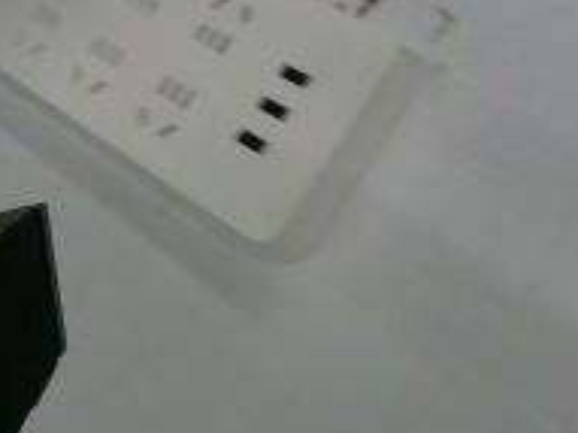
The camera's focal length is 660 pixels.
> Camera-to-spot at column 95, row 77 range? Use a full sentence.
The range from the camera to the spot at column 95, row 77 is 266 millimeters.
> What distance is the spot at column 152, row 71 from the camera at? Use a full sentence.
The estimated depth of the spot at column 152, row 71 from the camera is 256 millimeters.
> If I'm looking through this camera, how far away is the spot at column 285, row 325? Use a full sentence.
In this image, the depth of the spot at column 285, row 325 is roughly 238 millimeters.
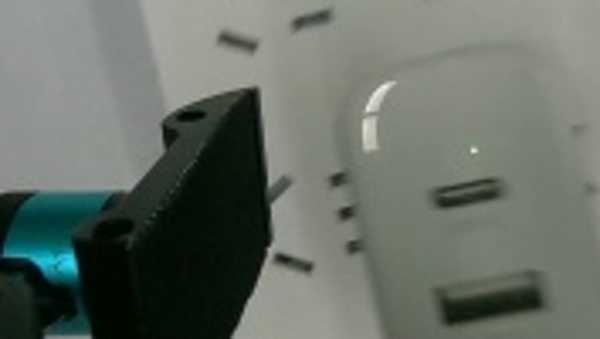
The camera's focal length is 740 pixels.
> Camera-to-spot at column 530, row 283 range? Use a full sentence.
The range from the camera to the spot at column 530, row 283 is 130 millimeters.
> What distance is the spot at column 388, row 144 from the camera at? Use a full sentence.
The estimated depth of the spot at column 388, row 144 from the camera is 134 millimeters.
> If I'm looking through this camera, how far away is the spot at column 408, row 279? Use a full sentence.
In this image, the depth of the spot at column 408, row 279 is roughly 136 millimeters.
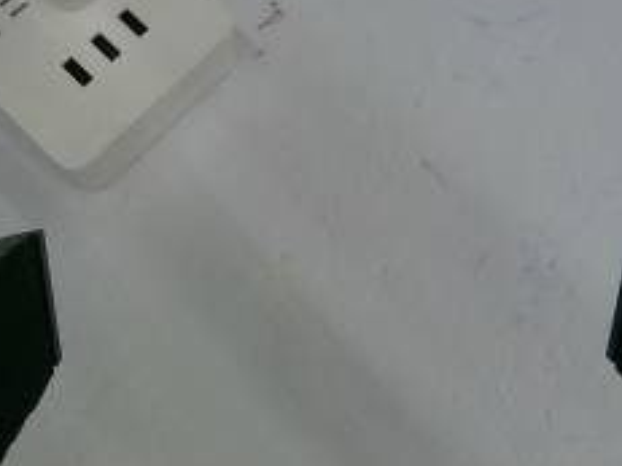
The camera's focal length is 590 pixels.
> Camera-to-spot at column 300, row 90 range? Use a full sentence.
The range from the camera to the spot at column 300, row 90 is 245 millimeters.
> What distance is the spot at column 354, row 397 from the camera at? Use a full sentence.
The estimated depth of the spot at column 354, row 397 from the camera is 226 millimeters.
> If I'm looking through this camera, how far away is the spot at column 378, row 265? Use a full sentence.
In this image, the depth of the spot at column 378, row 265 is roughly 236 millimeters.
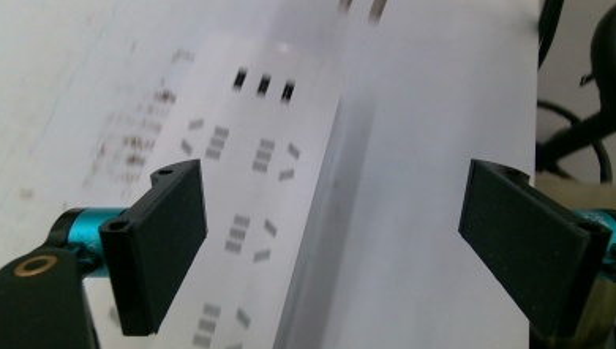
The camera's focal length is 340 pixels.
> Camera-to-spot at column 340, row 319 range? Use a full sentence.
The range from the camera to the spot at column 340, row 319 is 181 millimeters.
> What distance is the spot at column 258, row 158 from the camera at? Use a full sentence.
The estimated depth of the spot at column 258, row 158 from the camera is 177 millimeters.
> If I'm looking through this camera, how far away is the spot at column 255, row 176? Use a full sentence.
In this image, the depth of the spot at column 255, row 176 is roughly 174 millimeters.
